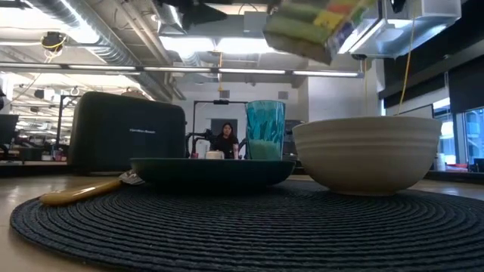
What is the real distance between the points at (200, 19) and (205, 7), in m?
0.033
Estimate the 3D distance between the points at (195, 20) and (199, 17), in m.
0.012
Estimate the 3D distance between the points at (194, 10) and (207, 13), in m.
0.030
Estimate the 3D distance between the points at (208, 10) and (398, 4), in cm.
42.3
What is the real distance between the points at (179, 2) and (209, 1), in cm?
6.3
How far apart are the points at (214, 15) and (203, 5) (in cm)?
3.3
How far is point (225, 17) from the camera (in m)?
0.559
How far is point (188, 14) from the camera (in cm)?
54.7
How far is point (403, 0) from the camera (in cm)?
53.9
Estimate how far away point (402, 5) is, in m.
0.553
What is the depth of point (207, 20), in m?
0.557
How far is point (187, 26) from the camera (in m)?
0.573
